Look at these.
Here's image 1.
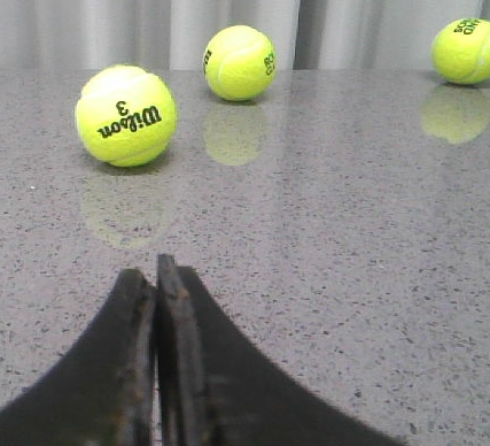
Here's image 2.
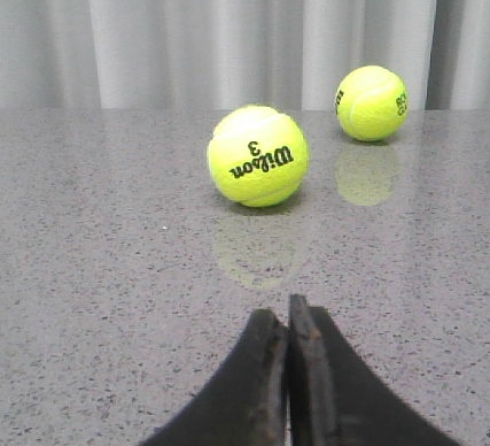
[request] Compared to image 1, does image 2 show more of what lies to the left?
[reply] Yes
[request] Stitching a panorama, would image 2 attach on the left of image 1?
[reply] Yes
